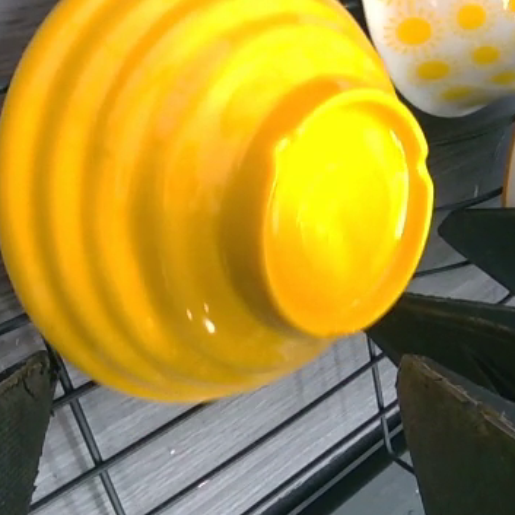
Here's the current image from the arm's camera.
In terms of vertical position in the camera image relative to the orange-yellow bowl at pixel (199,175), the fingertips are further down.
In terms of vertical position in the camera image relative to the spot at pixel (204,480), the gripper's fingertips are further up.
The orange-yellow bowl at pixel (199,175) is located 2 in from the end effector's fingertips.
